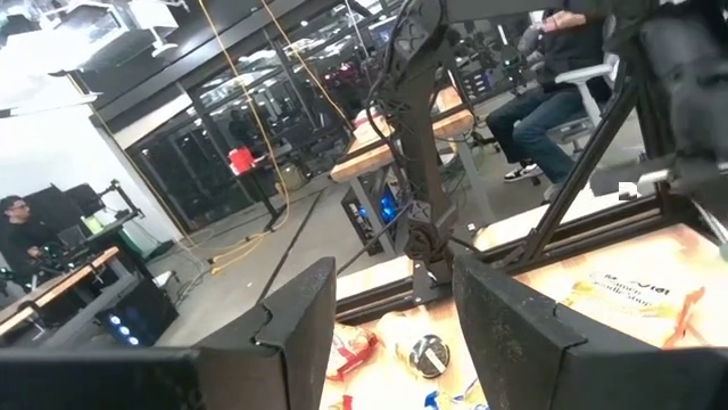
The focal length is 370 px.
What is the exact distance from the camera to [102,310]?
3.137 meters

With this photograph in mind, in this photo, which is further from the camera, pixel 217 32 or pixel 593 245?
pixel 217 32

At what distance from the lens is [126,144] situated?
15.391 feet

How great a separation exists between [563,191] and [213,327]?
304.9cm

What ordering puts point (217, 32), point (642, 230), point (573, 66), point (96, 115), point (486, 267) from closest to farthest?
point (486, 267) → point (642, 230) → point (573, 66) → point (217, 32) → point (96, 115)

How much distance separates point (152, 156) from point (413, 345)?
5.158 meters

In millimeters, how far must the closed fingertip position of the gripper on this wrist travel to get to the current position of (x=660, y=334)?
424

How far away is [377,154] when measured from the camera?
6.108ft

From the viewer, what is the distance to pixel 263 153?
4.602 meters

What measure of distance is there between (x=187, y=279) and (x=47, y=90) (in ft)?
8.703

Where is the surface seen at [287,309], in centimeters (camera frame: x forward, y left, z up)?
(7.1, 1.5, -1.9)

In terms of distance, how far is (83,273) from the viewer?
320.4 cm

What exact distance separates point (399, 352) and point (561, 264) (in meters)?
0.293

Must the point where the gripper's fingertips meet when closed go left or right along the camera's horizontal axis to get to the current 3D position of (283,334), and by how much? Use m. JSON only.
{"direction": "left", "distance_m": 0.024}

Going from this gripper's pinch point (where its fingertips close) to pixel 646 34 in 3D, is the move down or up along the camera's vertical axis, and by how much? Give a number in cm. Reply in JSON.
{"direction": "up", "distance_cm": 16.3}

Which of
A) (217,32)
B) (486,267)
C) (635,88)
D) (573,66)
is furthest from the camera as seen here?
(217,32)

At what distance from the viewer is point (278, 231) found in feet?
14.426

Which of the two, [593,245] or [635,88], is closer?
[635,88]

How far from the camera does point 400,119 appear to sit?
49.8cm

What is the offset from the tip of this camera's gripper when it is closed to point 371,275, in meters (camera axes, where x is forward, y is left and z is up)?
(0.717, -0.001, -0.130)

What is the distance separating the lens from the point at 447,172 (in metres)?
2.898

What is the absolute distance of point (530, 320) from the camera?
0.067m

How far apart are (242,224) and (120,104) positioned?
2116 mm

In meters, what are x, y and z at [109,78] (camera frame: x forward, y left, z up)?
(4.391, 3.093, 1.571)

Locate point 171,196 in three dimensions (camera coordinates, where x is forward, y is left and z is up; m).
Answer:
(4.916, 2.618, 0.161)

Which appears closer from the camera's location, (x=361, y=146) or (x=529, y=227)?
(x=529, y=227)

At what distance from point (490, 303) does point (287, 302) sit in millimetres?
44
